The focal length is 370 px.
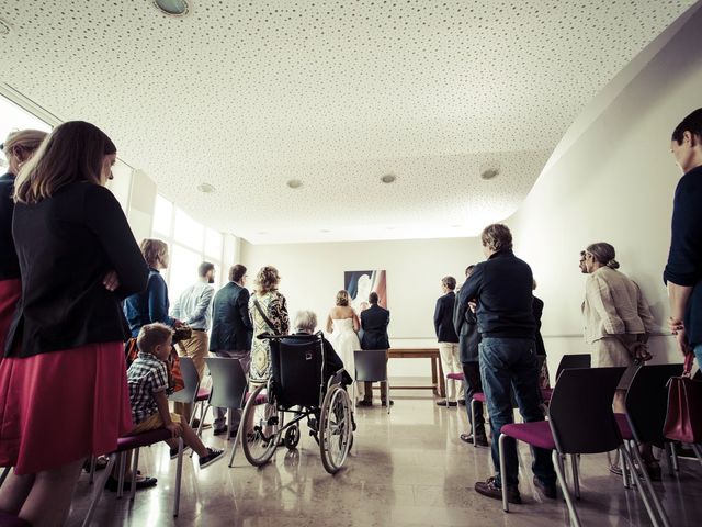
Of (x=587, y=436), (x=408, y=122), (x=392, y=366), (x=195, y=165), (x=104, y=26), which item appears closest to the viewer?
(x=587, y=436)

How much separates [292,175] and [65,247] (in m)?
3.79

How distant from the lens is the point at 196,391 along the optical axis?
8.62 feet

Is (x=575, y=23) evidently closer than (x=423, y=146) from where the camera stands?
Yes

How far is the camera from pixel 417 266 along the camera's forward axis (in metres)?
7.99

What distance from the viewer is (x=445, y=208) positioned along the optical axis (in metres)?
5.88

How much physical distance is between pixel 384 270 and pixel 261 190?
12.3 ft

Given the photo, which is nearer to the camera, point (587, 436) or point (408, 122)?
point (587, 436)

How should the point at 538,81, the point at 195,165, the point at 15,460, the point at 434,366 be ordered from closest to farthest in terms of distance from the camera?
the point at 15,460
the point at 538,81
the point at 195,165
the point at 434,366

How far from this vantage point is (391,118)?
333cm

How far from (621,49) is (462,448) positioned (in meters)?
3.09

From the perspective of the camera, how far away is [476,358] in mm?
3160

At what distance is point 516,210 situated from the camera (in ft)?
20.1

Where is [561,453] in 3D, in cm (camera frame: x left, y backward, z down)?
(-92, -162, 84)

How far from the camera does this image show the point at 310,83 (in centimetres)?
283

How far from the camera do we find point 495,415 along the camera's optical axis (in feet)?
6.55

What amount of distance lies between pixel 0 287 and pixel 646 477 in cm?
241

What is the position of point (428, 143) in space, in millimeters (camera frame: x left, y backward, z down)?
(-801, -3828, -1244)

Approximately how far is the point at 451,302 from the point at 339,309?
1466 mm

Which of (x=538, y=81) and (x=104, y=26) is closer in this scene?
(x=104, y=26)

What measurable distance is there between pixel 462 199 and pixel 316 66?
11.3 feet

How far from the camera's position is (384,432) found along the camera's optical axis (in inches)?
136

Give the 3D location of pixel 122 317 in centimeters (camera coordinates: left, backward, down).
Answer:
(67, -109, 16)
